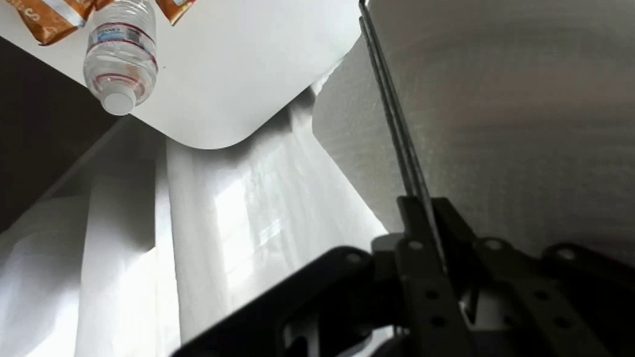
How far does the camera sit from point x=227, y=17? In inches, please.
Measured from the camera, point x=227, y=17 is 23 inches away.
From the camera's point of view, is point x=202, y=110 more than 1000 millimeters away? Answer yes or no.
no
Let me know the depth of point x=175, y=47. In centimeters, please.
Seen from the camera, point x=175, y=47 lies at a depth of 59 centimeters.
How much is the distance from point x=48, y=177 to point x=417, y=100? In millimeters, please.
As the crow flies, point x=48, y=177 to point x=417, y=100 is 1670 millimeters.
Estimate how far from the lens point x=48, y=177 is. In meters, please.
Point x=48, y=177 sits 1.57 meters from the camera.
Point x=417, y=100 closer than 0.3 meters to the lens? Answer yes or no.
yes
